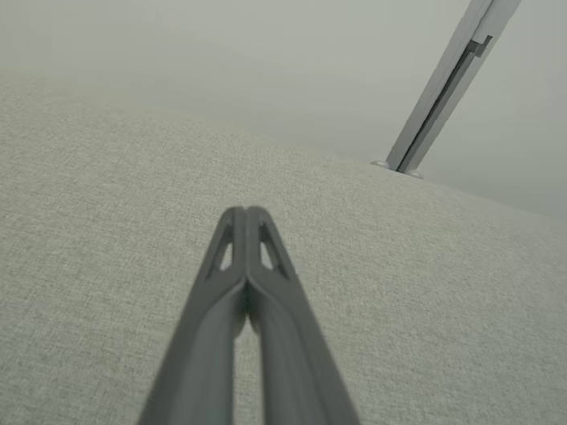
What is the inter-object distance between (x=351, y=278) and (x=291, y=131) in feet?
1.683

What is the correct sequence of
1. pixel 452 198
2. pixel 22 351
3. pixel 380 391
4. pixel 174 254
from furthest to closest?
pixel 452 198 > pixel 174 254 > pixel 380 391 > pixel 22 351

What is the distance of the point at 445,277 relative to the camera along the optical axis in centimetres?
31.8

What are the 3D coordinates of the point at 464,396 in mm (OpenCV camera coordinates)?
(105, 107, 240)

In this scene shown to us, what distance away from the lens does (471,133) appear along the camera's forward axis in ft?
2.415

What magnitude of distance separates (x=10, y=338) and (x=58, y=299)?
0.097 ft

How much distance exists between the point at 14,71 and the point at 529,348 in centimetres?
58.7

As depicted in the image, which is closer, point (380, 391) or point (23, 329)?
point (23, 329)

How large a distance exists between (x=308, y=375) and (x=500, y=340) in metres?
0.269

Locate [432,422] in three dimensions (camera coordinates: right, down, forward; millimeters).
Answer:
(80, 114, 222)

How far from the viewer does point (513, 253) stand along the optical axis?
385 millimetres

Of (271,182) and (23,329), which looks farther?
(271,182)

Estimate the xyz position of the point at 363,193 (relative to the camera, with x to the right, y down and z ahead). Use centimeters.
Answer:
(7.9, -2.0, 39.5)

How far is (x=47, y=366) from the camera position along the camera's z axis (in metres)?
0.181

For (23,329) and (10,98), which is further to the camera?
(10,98)

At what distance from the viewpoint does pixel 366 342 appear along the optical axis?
24.7 cm

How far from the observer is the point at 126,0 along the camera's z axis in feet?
2.083

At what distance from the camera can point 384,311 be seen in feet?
0.888

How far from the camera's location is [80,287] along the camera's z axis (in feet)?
0.710

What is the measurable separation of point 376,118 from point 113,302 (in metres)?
0.620

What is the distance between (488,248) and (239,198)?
236mm

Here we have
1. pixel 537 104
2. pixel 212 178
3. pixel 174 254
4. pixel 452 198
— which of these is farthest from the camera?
pixel 537 104

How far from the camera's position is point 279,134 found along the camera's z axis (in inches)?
30.00
